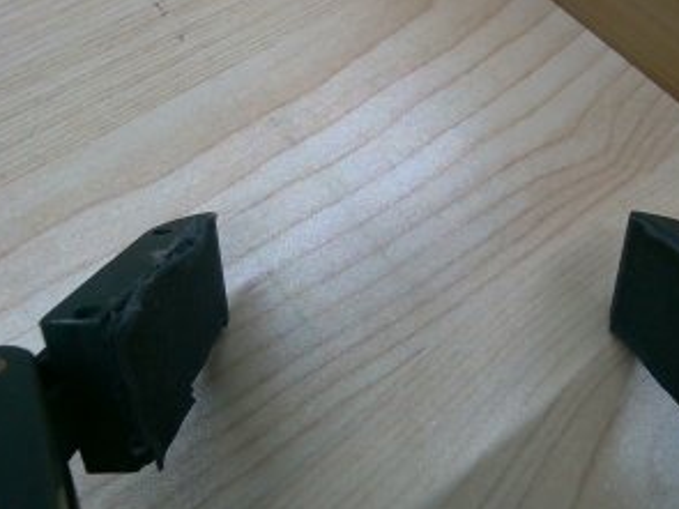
The spot at pixel <116, 500> lies at roughly 9 centimeters from the camera.
Of the spot at pixel <459, 431> and the spot at pixel <378, 120>, the one nearer the lens is the spot at pixel <459, 431>.
Depth-wise, of the spot at pixel <583, 318> and the spot at pixel <134, 58>, the nearer is the spot at pixel <583, 318>.
